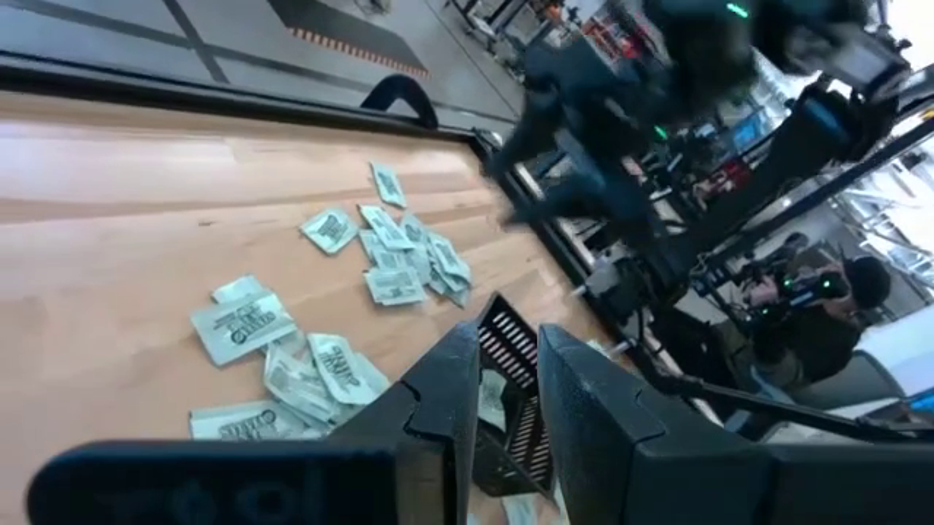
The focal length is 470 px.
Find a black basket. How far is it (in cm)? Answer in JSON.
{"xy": [514, 467], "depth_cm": 32.3}
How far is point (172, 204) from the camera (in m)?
0.318
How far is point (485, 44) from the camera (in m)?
4.678
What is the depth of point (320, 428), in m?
0.290
